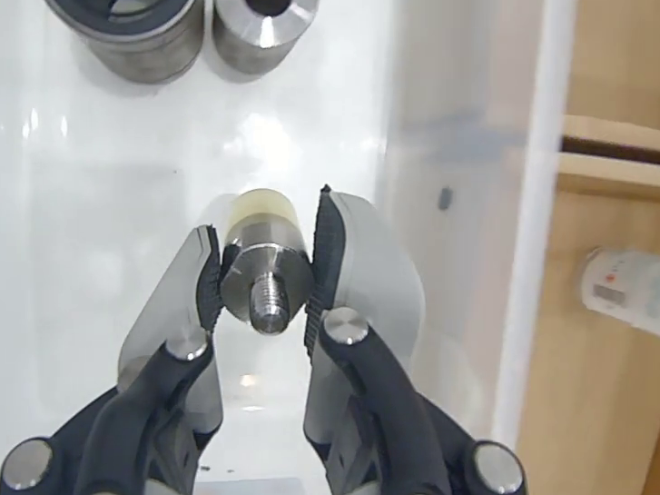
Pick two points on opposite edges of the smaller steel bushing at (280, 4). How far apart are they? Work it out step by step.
Real span ≈ 3.7 cm
Endpoints: (213, 4), (318, 4)
Span in pixels = 318 − 213 = 105 px
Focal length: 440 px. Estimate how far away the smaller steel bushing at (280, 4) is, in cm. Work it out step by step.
Distance from the camera = focal length × real span ÷ span in pixels = 440 × 3.7 ÷ 105 = 15.5 cm
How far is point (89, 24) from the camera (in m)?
0.129
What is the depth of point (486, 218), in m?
0.149
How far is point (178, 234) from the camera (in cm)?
21.2
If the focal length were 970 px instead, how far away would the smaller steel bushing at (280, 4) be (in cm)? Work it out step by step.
Distance from the camera = focal length × real span ÷ span in pixels = 970 × 3.7 ÷ 105 = 34.2 cm
